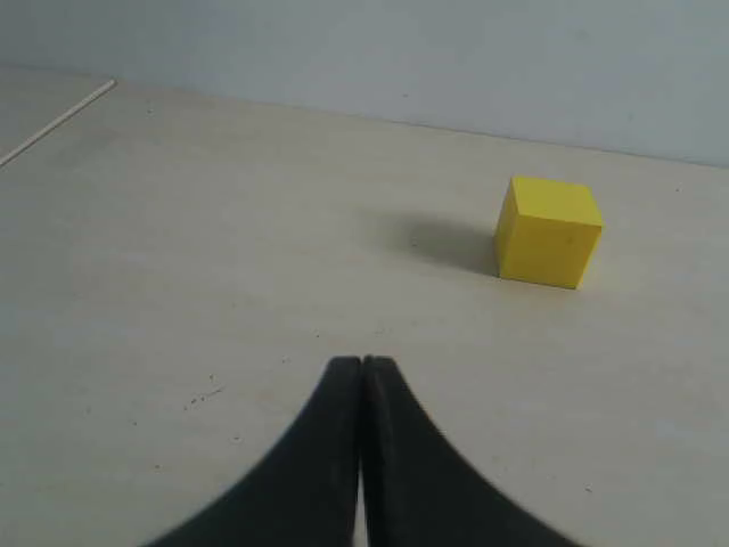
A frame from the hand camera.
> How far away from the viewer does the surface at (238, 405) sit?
12.6 inches
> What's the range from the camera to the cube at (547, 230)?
15.9 inches
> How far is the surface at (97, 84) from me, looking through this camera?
26.6 inches
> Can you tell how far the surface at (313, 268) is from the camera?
16.7 inches
